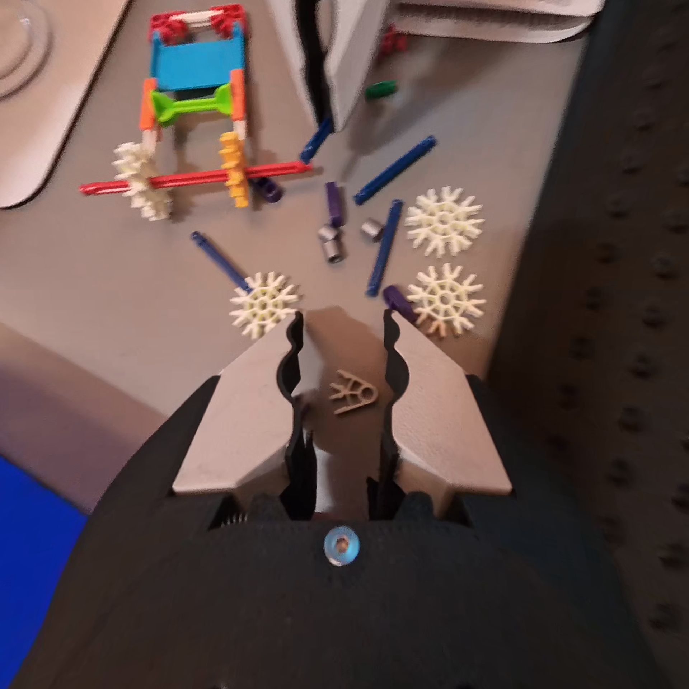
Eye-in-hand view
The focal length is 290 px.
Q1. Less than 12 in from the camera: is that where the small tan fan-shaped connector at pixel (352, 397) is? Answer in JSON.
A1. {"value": true}

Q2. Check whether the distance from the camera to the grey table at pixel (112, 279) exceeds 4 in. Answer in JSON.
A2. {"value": true}

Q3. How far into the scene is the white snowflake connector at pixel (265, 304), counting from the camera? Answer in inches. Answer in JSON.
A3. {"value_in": 6.6}

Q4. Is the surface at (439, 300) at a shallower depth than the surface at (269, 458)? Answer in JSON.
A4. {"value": false}

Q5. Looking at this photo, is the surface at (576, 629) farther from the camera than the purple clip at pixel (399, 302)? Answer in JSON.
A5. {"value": false}

